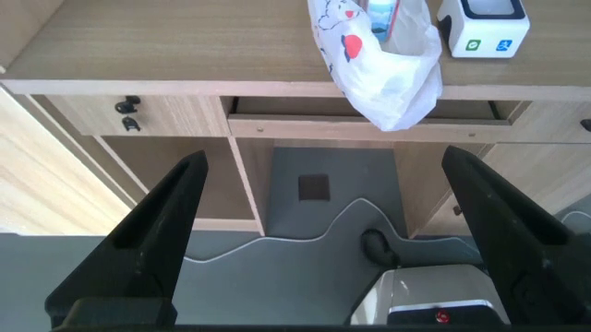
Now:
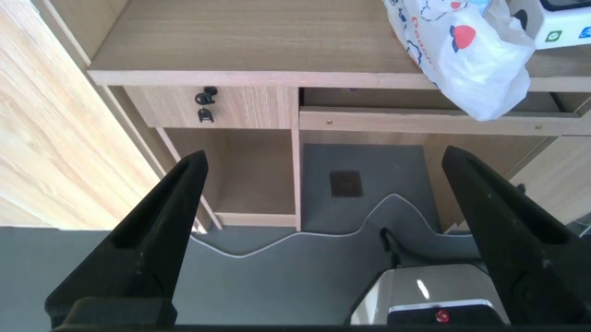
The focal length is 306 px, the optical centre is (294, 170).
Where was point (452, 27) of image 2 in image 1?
[342, 36]
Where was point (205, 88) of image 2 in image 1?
[127, 97]
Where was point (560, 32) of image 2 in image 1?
[479, 42]
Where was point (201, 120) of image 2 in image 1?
[128, 128]
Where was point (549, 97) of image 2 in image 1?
[487, 104]
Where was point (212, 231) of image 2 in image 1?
hidden
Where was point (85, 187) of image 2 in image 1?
[34, 194]
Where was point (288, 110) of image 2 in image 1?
[216, 118]
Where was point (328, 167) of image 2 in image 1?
[297, 171]
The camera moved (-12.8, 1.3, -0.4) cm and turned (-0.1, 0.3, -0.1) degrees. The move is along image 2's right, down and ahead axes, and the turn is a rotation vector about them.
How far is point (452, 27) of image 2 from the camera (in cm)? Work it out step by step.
Same point in image 1: (342, 36)
Lens distortion: small
With the camera's turn undone = (342, 36) rotated by (0.1, -0.3, 0.1) degrees = (341, 36)
Parallax in x = 341 - 452 = -111 px
Pixels from centre = 341 - 294 = 47 px
Depth = (focal length * move right - pixels from centre * move ahead) / parallax = (306 * (-12.8) - 47 * (-0.4)) / (-111) = (-3916.8 - (-18.8)) / (-111) = -3898 / (-111) = 35.1 cm
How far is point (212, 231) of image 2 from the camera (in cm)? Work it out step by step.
Same point in image 1: hidden, so can't triangulate
Estimated depth ≈ 105.4 cm
